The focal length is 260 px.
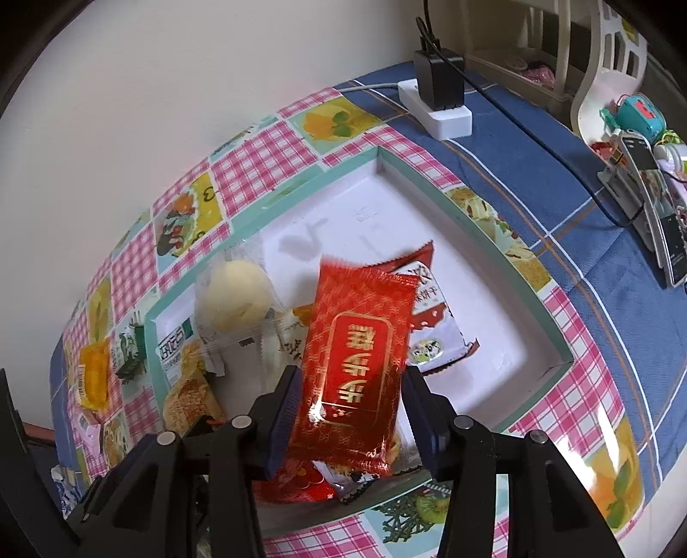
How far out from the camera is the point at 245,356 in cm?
19.8

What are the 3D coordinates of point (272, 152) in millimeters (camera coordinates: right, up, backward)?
(-94, 188, -283)

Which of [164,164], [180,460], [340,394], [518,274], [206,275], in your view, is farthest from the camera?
[164,164]

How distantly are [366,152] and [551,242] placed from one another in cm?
17.4

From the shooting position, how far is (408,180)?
19.9cm

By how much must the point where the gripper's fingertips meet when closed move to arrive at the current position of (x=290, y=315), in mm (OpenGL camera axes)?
(-40, 28, -47)

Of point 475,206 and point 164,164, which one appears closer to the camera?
point 475,206

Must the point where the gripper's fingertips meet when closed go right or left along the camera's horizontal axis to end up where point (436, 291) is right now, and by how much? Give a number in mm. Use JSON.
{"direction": "right", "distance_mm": 52}

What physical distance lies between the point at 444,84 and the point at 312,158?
0.537 feet

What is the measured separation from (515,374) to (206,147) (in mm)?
460

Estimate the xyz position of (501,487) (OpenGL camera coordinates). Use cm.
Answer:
(10.2, -12.3, -12.1)

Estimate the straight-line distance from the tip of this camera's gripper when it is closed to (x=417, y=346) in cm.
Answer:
4.1

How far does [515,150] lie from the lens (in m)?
0.20

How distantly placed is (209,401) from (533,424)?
0.752 feet

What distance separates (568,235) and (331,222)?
21.0cm

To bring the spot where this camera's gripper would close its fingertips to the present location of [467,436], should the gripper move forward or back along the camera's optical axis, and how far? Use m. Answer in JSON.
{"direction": "back", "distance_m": 0.063}

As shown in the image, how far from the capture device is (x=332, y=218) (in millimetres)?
220

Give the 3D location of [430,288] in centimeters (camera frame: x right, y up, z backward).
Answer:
(4.9, 0.8, -15.2)

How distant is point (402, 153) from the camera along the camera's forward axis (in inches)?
9.11

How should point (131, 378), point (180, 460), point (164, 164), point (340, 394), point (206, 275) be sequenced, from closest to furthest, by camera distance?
point (180, 460), point (340, 394), point (206, 275), point (131, 378), point (164, 164)

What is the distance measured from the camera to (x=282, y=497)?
0.437ft

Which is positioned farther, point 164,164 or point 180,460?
point 164,164

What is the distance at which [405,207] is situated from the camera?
0.20 metres

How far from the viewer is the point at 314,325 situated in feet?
0.42

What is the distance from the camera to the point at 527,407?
0.11 m

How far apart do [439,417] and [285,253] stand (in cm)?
18.4

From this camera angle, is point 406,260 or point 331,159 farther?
point 331,159
